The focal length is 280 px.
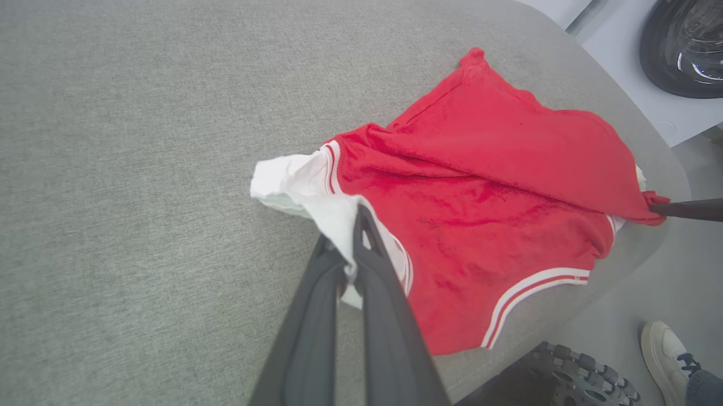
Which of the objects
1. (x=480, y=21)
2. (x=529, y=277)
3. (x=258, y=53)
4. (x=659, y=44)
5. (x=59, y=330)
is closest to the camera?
(x=59, y=330)

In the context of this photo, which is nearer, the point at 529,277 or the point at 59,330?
the point at 59,330

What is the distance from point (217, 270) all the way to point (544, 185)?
28.5 centimetres

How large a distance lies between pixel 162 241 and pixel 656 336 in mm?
1121

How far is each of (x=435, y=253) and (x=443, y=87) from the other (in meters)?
0.186

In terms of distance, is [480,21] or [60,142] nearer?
[60,142]

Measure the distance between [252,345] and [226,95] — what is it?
0.643ft

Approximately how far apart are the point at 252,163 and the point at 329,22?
0.703 feet

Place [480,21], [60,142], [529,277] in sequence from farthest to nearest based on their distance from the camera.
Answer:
1. [480,21]
2. [529,277]
3. [60,142]

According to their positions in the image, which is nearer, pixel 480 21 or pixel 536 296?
pixel 536 296

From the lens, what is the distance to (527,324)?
23.9 cm

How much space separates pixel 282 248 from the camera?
0.194 metres

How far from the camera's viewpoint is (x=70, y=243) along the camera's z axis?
16.0cm

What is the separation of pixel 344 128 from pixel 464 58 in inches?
7.87

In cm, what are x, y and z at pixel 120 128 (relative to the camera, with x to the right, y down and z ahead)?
(-17.8, -4.8, 19.9)

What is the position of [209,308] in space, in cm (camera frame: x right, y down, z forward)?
(-9.3, 7.1, 16.9)

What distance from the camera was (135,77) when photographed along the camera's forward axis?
8.74 inches

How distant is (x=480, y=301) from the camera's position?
0.217 metres

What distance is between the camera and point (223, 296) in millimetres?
173

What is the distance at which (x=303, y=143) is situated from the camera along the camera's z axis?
232mm

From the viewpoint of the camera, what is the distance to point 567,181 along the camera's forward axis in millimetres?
271

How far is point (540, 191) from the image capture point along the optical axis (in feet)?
0.848

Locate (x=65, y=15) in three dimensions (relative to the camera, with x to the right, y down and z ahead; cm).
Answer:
(-28.3, -17.1, 24.4)
